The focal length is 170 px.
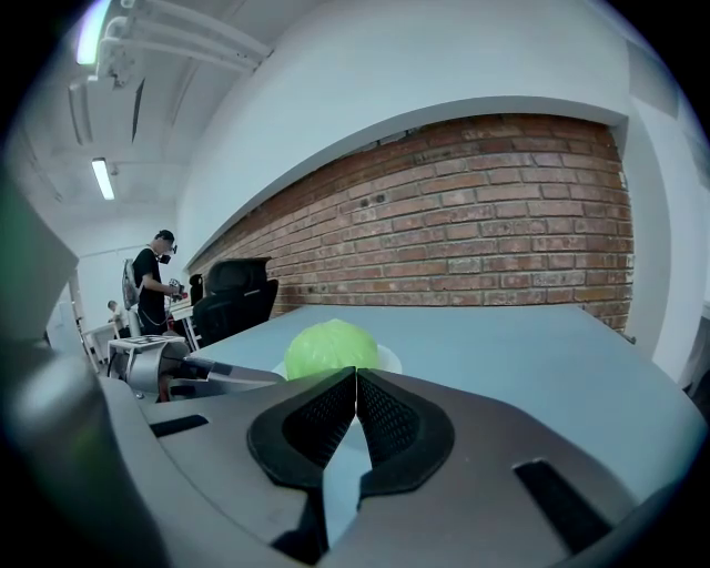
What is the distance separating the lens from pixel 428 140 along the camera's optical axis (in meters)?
0.465

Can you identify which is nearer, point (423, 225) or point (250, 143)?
point (423, 225)

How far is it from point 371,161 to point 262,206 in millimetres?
778

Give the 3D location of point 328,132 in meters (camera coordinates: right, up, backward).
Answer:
(-0.104, 0.577, -0.506)

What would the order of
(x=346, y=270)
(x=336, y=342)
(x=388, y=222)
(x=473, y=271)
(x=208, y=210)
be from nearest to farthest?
(x=336, y=342) < (x=473, y=271) < (x=388, y=222) < (x=346, y=270) < (x=208, y=210)

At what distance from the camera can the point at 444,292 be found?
0.555m

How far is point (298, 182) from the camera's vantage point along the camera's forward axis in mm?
778

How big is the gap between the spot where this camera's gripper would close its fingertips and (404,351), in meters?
0.293

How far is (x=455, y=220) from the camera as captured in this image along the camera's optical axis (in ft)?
1.616

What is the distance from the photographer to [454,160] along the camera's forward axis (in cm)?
44.5

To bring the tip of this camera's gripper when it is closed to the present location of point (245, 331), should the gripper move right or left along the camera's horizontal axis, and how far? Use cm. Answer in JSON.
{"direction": "left", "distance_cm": 44.2}

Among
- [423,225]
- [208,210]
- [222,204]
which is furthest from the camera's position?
[208,210]

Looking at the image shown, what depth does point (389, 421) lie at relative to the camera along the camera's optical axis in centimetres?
6.9

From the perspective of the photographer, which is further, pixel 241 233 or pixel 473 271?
pixel 241 233

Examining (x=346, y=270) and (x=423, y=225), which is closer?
(x=423, y=225)

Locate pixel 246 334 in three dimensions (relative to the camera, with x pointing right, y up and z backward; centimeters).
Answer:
(-42.0, -19.5, -56.2)

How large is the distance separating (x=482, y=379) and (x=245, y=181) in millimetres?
1325

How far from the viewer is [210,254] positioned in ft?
5.469

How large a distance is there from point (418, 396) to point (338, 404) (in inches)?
1.82

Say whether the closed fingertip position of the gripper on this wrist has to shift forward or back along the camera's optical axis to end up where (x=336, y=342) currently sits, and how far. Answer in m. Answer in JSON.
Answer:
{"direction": "forward", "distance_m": 0.024}

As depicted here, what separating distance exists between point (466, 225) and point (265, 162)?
3.196 ft

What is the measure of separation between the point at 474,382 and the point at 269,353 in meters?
0.480

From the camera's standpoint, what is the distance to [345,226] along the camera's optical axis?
70.3 centimetres

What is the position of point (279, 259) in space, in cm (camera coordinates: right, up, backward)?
(-47.4, 15.2, -96.9)

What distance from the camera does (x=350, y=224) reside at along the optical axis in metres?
0.690

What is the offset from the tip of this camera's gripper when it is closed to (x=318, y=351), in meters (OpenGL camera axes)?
(-0.023, -0.001, -0.020)

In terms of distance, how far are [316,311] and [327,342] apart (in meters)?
0.650
